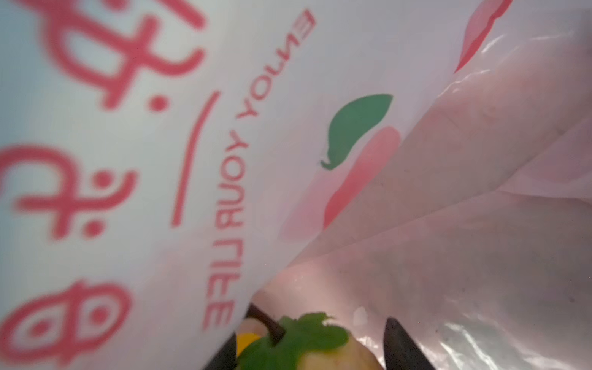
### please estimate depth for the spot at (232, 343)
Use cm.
~8.6 centimeters

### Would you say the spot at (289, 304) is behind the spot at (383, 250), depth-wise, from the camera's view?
Yes

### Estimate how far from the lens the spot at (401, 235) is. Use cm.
~15.1 centimeters

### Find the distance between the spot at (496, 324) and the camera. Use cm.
~12.3 centimeters

